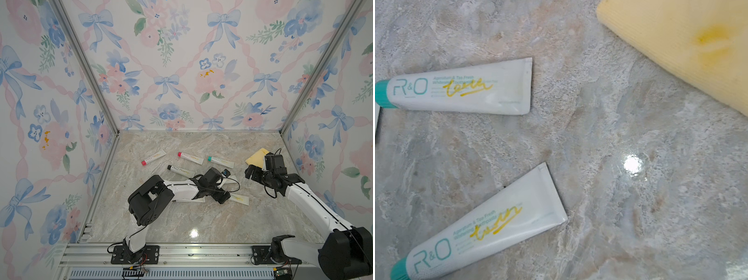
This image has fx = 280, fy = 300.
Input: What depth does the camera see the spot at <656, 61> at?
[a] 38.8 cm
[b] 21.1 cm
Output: b
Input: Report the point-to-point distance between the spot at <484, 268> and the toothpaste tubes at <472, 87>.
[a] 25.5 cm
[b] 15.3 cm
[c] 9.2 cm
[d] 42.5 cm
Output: b
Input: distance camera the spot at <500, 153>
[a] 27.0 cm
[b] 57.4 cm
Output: a
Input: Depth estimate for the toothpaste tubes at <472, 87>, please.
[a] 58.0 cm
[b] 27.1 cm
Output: b
